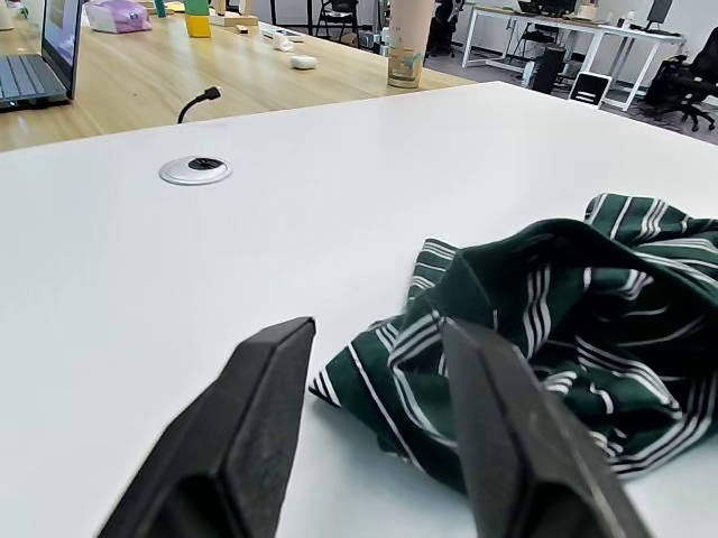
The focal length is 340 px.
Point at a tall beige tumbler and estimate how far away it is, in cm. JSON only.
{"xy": [410, 22], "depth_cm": 56.8}
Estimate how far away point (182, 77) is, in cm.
54.0
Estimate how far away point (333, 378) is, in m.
0.140
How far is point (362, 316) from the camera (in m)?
0.190
